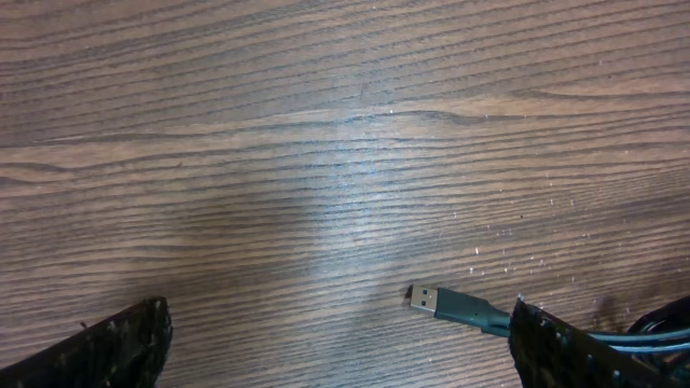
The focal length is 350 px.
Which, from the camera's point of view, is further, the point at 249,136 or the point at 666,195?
the point at 666,195

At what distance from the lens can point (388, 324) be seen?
0.587ft

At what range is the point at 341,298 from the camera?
17.6 cm

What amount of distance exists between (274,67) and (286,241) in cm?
9.0

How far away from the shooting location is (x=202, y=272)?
168 millimetres

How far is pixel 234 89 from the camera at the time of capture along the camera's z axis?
0.176m

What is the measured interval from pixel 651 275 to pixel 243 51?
263mm

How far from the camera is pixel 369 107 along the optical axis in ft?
0.610

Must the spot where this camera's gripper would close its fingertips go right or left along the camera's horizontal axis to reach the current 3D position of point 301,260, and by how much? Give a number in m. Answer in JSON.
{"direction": "left", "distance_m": 0.021}

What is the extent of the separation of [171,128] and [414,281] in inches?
5.68

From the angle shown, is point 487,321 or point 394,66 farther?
point 394,66

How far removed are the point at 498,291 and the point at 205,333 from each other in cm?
15.2

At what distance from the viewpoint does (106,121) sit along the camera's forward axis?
167mm

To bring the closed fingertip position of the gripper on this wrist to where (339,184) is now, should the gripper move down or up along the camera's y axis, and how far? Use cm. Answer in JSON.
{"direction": "up", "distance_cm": 3.9}

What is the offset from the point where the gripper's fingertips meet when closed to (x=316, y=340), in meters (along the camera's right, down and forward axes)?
(-0.014, 0.038, 0.078)

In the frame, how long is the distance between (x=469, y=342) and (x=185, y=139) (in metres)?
0.179

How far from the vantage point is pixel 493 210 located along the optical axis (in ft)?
0.630

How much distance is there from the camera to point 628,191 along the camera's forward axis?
0.205 m

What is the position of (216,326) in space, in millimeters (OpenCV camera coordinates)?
(-62, 63, 167)

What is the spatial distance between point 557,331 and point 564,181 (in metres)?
0.151

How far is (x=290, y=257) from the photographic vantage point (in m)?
0.174

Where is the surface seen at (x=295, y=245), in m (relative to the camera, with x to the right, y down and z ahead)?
(-0.025, 0.025, 0.175)

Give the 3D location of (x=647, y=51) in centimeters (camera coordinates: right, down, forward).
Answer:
(18.7, -8.9, 21.5)

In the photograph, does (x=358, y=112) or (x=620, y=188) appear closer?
(x=358, y=112)

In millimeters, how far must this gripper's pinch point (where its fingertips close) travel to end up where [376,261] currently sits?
87
